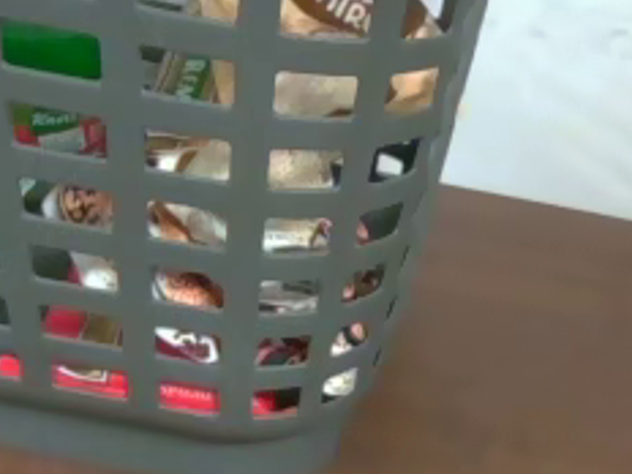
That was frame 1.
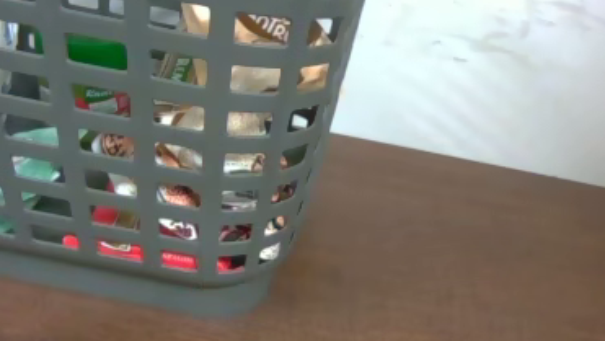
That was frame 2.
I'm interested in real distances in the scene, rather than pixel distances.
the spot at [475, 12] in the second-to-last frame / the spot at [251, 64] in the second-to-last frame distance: 73 mm
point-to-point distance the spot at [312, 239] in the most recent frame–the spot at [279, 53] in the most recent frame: 223 mm
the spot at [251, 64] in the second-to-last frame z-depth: 244 mm
